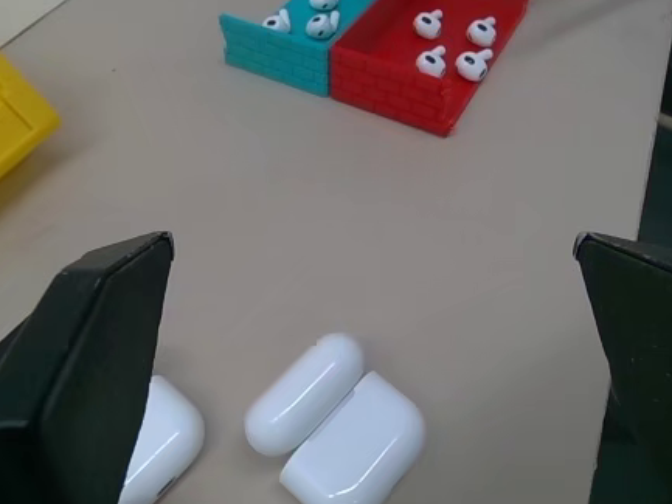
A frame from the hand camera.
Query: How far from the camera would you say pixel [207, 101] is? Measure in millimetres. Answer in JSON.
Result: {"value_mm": 334}
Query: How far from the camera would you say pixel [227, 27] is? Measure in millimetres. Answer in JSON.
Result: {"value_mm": 333}
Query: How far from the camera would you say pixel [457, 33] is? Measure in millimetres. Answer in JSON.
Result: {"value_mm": 370}
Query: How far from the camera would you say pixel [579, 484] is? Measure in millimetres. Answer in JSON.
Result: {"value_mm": 216}
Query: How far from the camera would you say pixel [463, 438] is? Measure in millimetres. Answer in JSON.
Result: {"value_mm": 225}
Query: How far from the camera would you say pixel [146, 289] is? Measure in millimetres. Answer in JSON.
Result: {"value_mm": 89}
